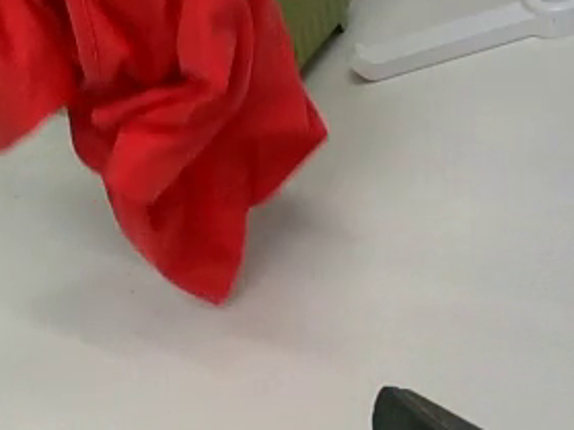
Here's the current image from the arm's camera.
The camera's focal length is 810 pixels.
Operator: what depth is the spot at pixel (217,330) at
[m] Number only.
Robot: 0.602
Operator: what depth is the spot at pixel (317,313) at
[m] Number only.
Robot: 0.594
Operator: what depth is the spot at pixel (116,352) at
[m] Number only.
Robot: 0.604
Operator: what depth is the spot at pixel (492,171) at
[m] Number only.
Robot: 0.668
